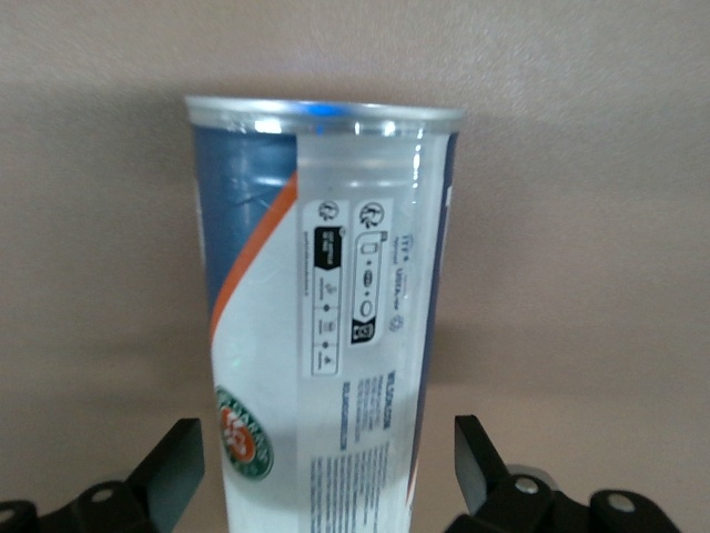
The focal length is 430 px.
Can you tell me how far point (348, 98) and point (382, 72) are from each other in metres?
0.014

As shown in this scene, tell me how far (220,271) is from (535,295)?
0.428ft

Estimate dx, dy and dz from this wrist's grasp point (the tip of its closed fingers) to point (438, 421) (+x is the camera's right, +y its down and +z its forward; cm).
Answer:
(5.0, 1.3, 4.0)

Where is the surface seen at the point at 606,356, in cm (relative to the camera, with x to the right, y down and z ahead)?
(11.1, 4.0, 19.0)

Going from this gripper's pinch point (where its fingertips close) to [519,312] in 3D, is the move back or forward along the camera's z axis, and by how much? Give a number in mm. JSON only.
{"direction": "forward", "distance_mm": 19}

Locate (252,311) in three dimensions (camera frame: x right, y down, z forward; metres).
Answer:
(-0.026, 0.011, 0.107)

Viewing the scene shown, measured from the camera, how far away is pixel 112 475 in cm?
21.4

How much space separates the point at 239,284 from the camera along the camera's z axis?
0.106 metres

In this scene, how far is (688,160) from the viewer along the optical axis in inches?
6.26

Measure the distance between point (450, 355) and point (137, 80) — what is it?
6.47 inches

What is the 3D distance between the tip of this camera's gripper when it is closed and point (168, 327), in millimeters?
83

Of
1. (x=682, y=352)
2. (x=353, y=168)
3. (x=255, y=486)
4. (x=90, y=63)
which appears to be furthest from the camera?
(x=682, y=352)

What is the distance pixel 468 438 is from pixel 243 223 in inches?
3.66

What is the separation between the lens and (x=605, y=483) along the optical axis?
21.7 centimetres

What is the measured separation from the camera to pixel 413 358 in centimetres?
12.1

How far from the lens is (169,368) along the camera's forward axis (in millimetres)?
195

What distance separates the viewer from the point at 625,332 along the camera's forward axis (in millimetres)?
186

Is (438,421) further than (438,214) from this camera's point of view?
Yes

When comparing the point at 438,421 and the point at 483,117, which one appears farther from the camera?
the point at 438,421

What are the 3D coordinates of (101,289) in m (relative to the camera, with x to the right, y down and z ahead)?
(-0.109, 0.009, 0.181)

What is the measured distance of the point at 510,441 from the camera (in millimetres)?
208

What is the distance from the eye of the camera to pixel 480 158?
16.0cm

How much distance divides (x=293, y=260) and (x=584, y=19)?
13.0 centimetres

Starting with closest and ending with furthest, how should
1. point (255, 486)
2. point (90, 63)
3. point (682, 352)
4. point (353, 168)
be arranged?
point (353, 168)
point (255, 486)
point (90, 63)
point (682, 352)

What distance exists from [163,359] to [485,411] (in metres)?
0.150

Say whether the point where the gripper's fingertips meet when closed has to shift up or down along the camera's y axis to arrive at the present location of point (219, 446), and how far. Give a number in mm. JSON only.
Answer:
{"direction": "down", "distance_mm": 28}
